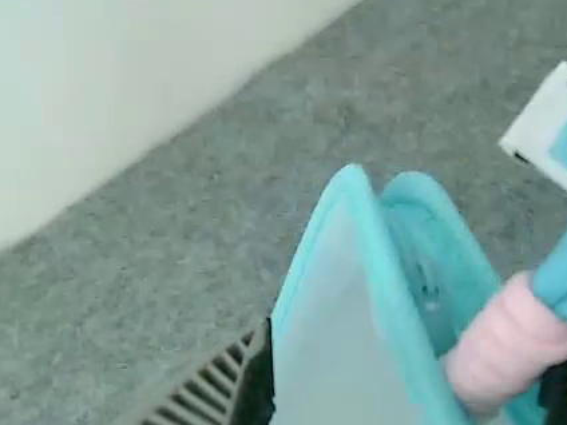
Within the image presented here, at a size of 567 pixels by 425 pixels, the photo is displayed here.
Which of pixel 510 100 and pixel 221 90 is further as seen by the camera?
pixel 221 90

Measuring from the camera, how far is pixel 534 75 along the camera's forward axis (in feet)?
1.174

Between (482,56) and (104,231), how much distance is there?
0.264 m

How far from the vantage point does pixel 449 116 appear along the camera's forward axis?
1.187ft

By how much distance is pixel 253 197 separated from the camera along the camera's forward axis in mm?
375

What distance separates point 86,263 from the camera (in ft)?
1.269

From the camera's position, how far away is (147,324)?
1.146 ft

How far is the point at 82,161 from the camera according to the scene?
1.428 feet

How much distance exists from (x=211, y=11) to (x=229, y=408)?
38.0cm

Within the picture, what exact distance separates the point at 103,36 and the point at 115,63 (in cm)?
2.0

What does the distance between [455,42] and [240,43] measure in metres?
0.157

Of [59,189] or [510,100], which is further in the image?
[59,189]

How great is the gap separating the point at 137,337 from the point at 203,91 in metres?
0.183

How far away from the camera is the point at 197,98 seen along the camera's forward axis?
0.441 metres

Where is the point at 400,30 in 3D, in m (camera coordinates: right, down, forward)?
(0.080, -0.125, 0.414)

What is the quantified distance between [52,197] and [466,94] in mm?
286

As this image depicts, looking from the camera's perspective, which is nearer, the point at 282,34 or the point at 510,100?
the point at 510,100

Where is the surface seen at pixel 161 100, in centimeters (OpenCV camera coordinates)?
(-8.6, -7.9, 44.4)

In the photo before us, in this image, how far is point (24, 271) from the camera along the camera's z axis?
0.400 metres

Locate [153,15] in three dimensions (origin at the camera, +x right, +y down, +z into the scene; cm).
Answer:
(-8.5, -13.0, 41.6)

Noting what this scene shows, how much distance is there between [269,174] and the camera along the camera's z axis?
1.249 feet
